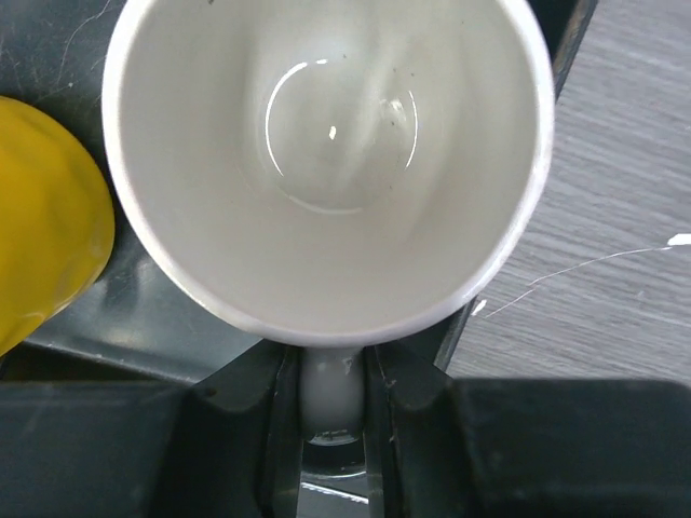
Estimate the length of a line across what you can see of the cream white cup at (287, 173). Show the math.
Physical size ≈ 8.4 cm
Opposite edges: (112, 173), (546, 173)
Size in pixels = 546 - 112 = 434 px
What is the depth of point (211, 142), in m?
0.116
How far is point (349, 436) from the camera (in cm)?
10.5
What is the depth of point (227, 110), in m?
0.122
